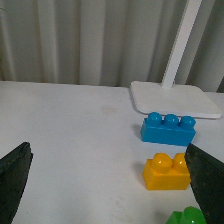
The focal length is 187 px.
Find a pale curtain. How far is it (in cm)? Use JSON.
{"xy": [80, 42], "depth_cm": 60.3}
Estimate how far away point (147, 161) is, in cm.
29.4
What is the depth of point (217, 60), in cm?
58.9
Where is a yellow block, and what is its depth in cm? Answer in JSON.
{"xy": [167, 173], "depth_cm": 27.3}
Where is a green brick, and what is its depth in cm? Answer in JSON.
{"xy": [187, 217], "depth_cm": 20.7}
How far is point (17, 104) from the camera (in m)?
0.499
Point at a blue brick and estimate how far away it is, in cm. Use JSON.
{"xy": [168, 130], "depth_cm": 36.5}
